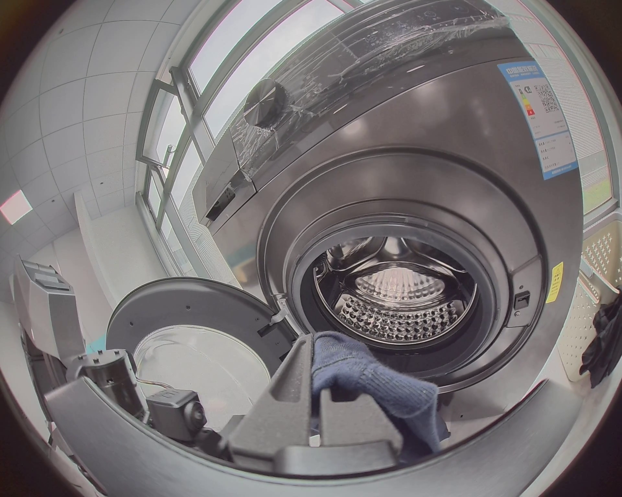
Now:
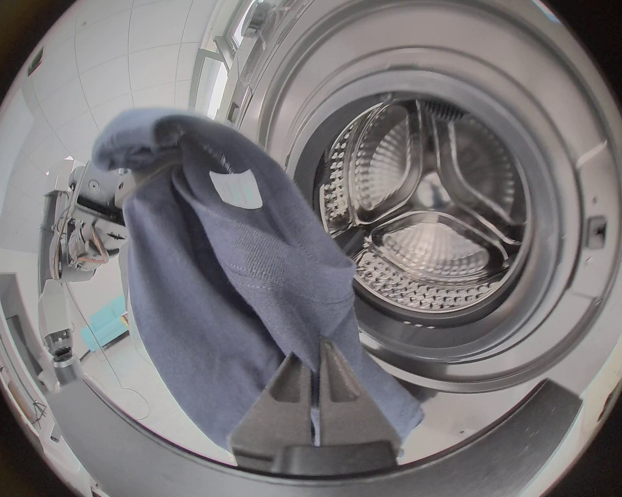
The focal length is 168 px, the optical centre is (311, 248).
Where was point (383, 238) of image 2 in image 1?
[356, 281]
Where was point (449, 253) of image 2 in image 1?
[415, 286]
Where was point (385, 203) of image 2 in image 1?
[355, 255]
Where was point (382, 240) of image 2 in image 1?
[356, 283]
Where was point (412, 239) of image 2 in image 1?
[383, 280]
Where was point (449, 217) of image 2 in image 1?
[411, 261]
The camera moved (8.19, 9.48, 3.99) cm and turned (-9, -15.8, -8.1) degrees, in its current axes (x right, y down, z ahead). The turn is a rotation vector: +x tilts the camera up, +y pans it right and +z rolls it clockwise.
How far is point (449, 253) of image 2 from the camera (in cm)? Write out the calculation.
Match in image 1: (415, 286)
Lens distortion: too large to triangulate
Depth by eye ≈ 34.0 cm
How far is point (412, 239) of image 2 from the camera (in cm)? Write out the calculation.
Match in image 1: (383, 280)
Lens distortion: too large to triangulate
Depth by eye ≈ 41.2 cm
